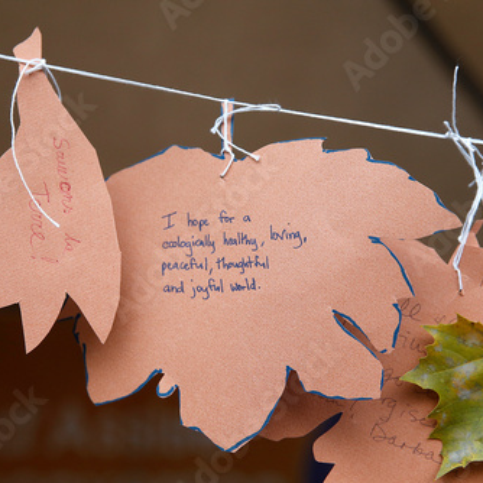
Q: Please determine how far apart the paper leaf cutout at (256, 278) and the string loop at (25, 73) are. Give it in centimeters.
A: 14.0 cm.
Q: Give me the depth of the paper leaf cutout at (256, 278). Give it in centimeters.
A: 43.8 cm.
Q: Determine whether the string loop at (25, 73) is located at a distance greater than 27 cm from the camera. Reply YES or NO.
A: YES.
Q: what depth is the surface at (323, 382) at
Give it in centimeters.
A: 42.5 cm.
